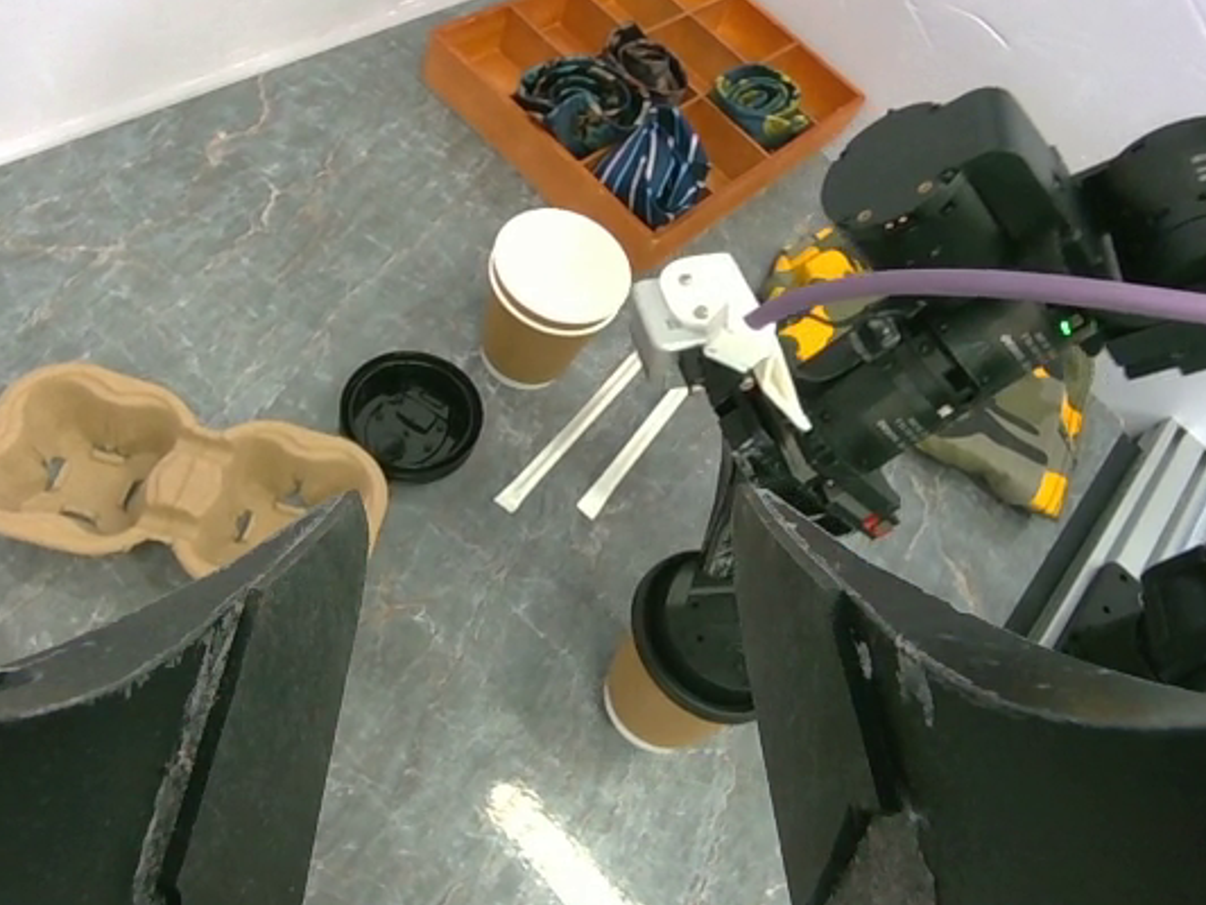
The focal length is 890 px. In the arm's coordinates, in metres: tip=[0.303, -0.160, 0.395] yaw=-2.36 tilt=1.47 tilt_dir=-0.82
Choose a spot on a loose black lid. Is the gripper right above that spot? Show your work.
Loose black lid: pixel (415, 412)
Where the gripper would land: (364, 827)
Offset right in the image: about 0.004 m
Offset up in the image: about 0.244 m
Image right, in the arm's axes = (cos(yaw), sin(yaw)) = (cos(-2.36), sin(-2.36)) = (-0.710, -0.704)
Image up, in the arm's axes = (-sin(yaw), cos(yaw)) = (0.704, -0.710)
Move = offset right * image right + offset up * image up = 0.004 * (-0.710, -0.704) + 0.244 * (0.704, -0.710) = (0.169, -0.176) m
Goal = tip + move = (0.303, -0.160) + (0.169, -0.176) = (0.472, -0.336) m
Length of the move = sqrt(0.169^2 + (-0.176)^2) = 0.244 m
Lined up (within 0.02 m)? 0.244 >= 0.02, so no
